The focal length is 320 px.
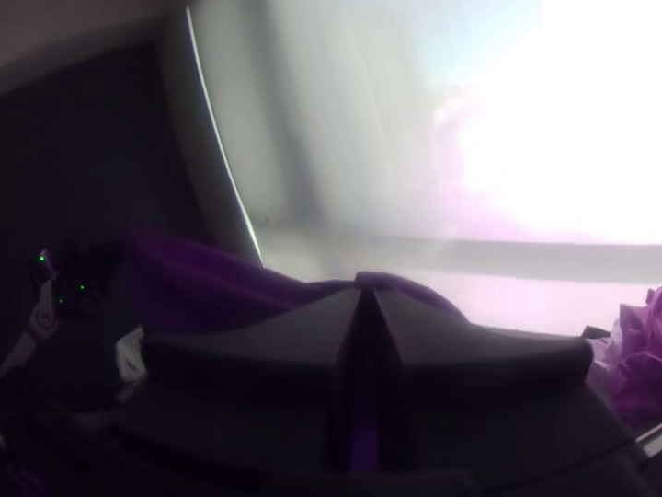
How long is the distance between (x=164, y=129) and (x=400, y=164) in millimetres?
1320

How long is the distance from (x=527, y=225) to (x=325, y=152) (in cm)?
55.9

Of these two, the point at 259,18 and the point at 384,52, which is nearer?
the point at 384,52

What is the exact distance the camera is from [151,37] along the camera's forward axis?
125.6 cm

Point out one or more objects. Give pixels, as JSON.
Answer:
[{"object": "shirt", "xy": [221, 281]}]

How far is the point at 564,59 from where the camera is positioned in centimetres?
34.9

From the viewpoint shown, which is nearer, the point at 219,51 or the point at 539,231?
the point at 539,231

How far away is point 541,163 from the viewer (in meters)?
0.476

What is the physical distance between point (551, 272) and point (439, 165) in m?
0.345

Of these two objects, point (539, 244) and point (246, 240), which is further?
point (246, 240)

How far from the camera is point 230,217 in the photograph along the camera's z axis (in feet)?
4.850

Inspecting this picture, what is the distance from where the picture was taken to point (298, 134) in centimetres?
89.5

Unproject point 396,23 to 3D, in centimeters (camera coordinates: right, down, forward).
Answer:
(12.6, -46.7, 52.8)

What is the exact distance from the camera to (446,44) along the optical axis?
485 millimetres

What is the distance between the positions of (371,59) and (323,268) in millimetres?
712

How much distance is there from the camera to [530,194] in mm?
521

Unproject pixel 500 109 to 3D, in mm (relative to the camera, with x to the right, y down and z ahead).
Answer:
(311, -254, 482)

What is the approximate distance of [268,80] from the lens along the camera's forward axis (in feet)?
2.868
